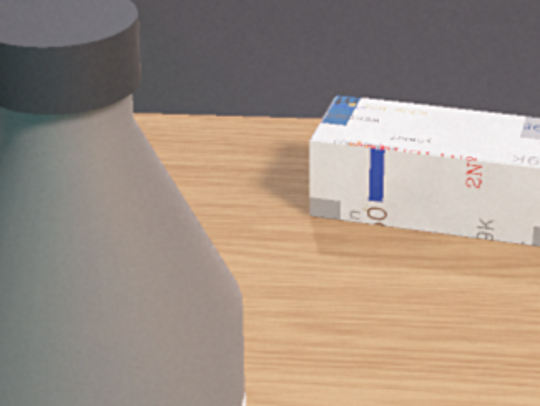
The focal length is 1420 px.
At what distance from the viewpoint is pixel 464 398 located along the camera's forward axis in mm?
504

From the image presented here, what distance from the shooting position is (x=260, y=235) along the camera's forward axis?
1.991 feet

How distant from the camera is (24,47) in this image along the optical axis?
249mm

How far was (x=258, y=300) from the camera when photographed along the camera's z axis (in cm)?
56.2

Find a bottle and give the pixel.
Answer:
[85,358]

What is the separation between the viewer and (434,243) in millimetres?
599

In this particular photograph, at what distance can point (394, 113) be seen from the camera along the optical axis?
62.3 cm

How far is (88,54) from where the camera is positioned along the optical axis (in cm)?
25.1

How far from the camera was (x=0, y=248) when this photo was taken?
0.868ft
